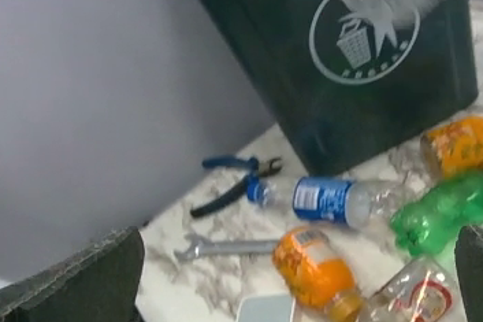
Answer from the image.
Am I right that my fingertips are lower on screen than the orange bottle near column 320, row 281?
No
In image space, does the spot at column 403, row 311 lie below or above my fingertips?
Below
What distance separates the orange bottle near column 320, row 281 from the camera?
Approximately 21.7 inches
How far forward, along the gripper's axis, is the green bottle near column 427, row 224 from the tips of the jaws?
Approximately 9.0 inches
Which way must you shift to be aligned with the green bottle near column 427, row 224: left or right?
Right
